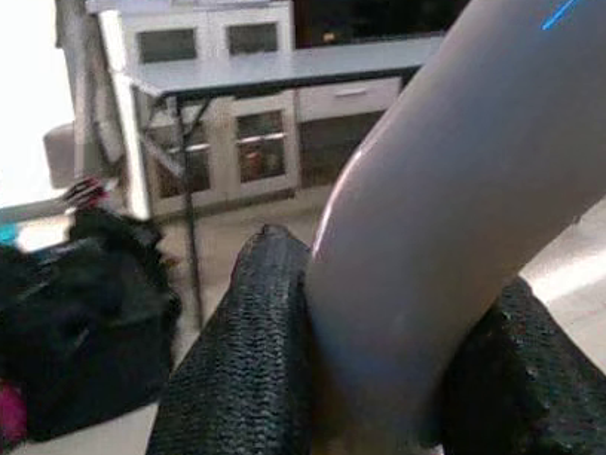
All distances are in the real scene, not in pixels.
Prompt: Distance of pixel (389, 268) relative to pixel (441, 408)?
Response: Roughly 2.2 centimeters in a straight line.

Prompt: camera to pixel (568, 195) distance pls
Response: Around 6.2 centimeters.

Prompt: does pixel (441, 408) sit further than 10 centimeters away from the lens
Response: no

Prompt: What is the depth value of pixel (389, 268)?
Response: Somewhere near 6.5 centimeters.

